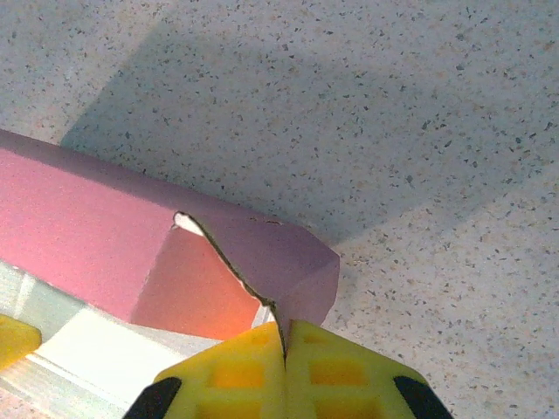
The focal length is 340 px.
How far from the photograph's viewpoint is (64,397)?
246 millimetres

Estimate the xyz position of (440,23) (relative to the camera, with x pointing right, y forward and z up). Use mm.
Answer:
(91, 192, 108)

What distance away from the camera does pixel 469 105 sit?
7.39 inches

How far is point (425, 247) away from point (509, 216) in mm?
46

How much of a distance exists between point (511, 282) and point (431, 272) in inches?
1.59

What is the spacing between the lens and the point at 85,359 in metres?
0.24

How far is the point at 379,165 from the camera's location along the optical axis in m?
0.20

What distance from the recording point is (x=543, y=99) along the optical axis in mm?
179

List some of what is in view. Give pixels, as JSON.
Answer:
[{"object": "raised pink wall", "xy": [78, 226]}]

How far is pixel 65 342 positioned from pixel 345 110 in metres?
0.25

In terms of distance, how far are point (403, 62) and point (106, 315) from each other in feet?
0.83

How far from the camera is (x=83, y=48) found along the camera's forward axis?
0.824ft

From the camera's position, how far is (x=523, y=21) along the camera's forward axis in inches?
7.18

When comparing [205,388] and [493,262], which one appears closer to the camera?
[205,388]

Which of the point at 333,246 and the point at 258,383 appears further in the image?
the point at 333,246

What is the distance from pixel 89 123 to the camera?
0.812 ft

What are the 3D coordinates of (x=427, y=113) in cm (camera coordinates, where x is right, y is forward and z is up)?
(8.3, 19.3, 5.6)

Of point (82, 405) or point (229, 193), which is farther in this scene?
point (82, 405)
